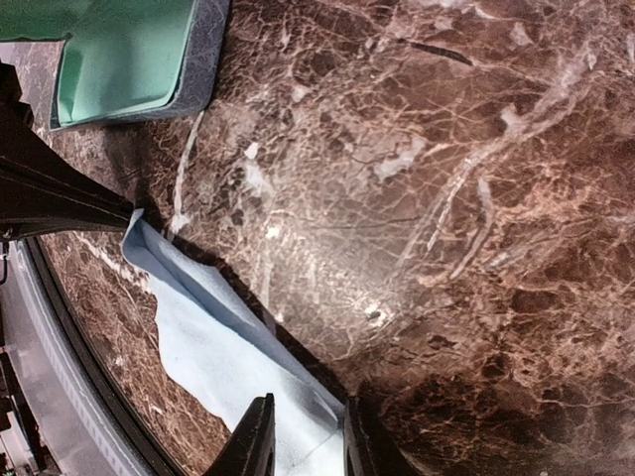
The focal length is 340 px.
The photo places point (371,145) at a depth of 8.7 cm.
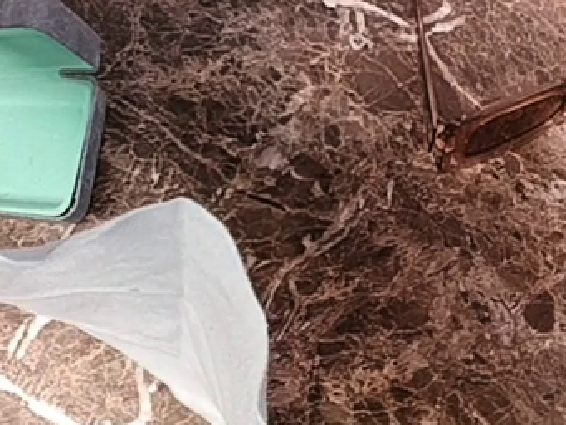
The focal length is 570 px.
The photo places point (25,45) at a depth of 19.6 cm.
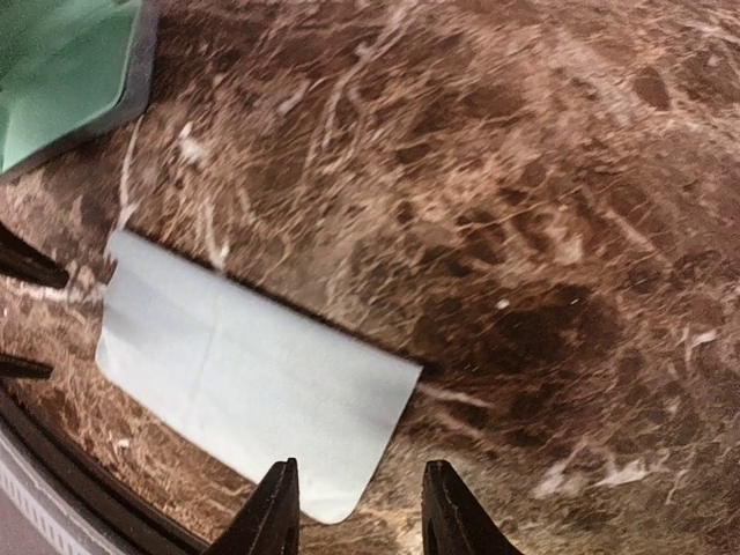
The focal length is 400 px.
The photo places point (504,250) at a depth of 11.7 cm.
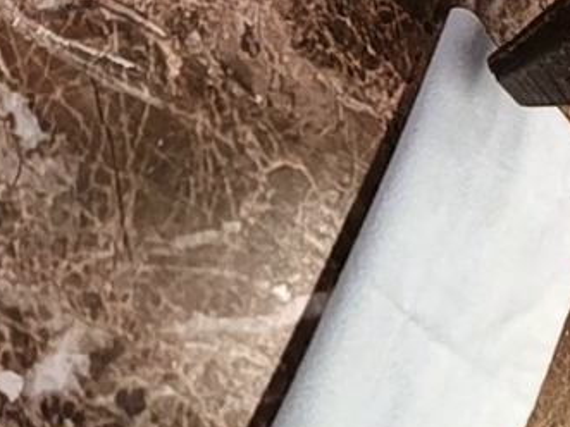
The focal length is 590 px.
The photo places point (176,255) at a depth of 10.9 cm.
